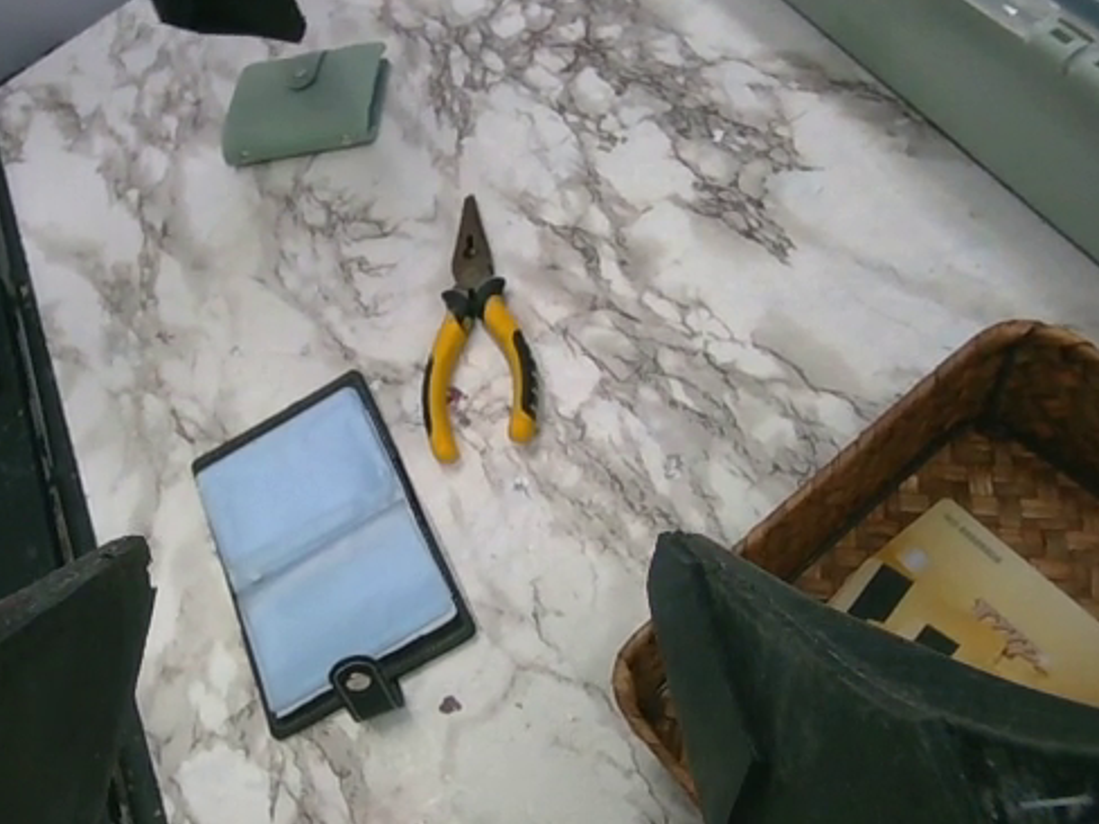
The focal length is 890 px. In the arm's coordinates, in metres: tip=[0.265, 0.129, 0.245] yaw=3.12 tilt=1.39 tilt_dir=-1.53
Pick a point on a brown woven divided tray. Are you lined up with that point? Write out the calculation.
Brown woven divided tray: pixel (1030, 426)
Going straight down, the gripper lands at: (610, 771)
Gap right in the image: about 0.174 m
Gap up in the image: about 0.109 m
Image right, in the arm's axes = (cos(yaw), sin(yaw)) = (cos(3.12), sin(3.12)) = (-1.000, 0.022)
Image up, in the arm's axes = (-sin(yaw), cos(yaw)) = (-0.022, -1.000)
Move = gap right * image right + gap up * image up = 0.174 * (-1.000, 0.022) + 0.109 * (-0.022, -1.000) = (-0.176, -0.105) m
Goal = tip + move = (0.265, 0.129) + (-0.176, -0.105) = (0.089, 0.024) m
Distance to move = sqrt((-0.176)^2 + (-0.105)^2) = 0.205 m
Lined up (within 0.02 m)? 0.205 >= 0.02, so no
